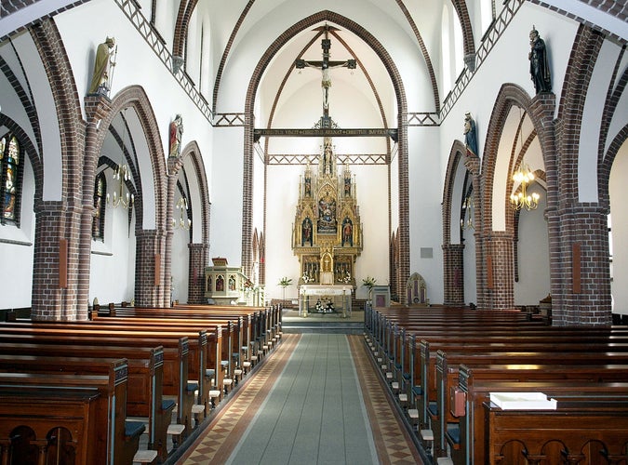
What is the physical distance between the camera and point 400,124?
2162 cm

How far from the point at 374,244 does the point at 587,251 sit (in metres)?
18.1

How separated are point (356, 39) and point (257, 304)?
39.1 ft

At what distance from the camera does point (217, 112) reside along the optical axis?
2156 centimetres

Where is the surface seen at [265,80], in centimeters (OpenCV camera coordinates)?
(-224, -704, 2553)

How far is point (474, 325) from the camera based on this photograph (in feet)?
30.8

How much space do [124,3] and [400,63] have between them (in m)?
12.0

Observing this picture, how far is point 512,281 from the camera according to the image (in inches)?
584

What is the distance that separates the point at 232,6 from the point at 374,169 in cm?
1142

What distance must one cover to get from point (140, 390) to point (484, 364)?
319 centimetres

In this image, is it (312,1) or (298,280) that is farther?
(298,280)

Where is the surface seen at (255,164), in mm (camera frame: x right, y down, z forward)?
(-2509, -2927, 23625)

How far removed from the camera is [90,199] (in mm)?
10539

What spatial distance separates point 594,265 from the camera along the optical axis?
9547 millimetres

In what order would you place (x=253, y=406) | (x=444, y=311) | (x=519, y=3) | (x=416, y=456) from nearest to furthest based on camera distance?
(x=416, y=456) < (x=253, y=406) < (x=519, y=3) < (x=444, y=311)

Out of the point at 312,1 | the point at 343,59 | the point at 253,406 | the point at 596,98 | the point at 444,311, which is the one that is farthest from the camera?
the point at 343,59

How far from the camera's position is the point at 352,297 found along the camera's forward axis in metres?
27.0

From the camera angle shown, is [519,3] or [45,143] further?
[519,3]

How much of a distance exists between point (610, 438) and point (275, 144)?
26166mm

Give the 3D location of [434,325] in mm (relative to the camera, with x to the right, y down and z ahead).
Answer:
(1969, 1534, 9055)

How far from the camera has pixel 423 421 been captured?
5.99m

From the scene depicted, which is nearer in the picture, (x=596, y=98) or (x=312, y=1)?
(x=596, y=98)

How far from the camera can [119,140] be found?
1582cm
